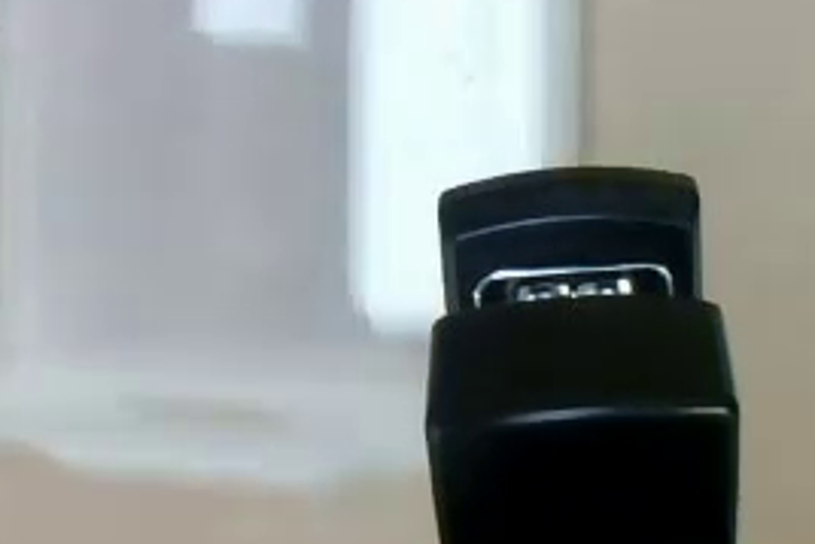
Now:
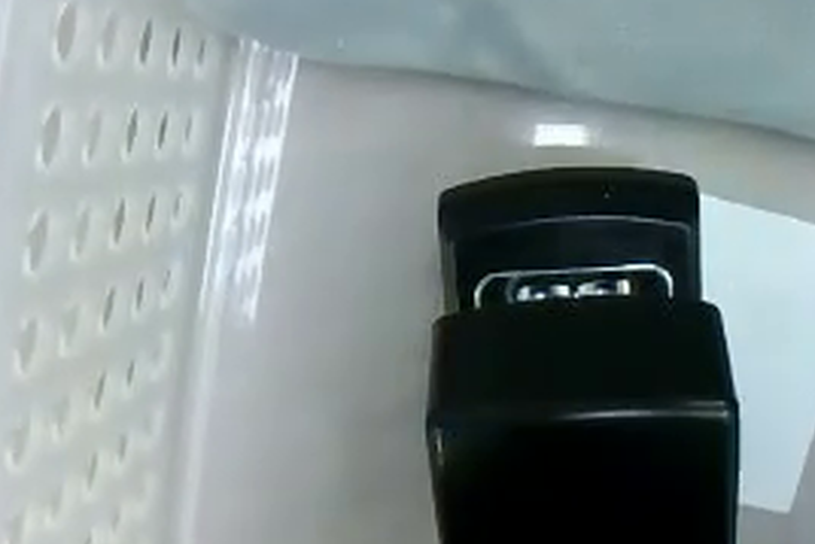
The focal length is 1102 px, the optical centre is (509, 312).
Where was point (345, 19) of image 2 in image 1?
out of view
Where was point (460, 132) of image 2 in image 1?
out of view
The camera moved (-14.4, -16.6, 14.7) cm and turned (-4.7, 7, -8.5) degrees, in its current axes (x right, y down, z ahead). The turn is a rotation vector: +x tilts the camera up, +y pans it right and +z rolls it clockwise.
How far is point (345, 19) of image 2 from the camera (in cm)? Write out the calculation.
In image 1: out of view, so can't triangulate
Depth by eye ≈ 13.9 cm
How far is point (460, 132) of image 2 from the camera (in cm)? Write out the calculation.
In image 1: out of view, so can't triangulate
Depth by eye ≈ 17.8 cm
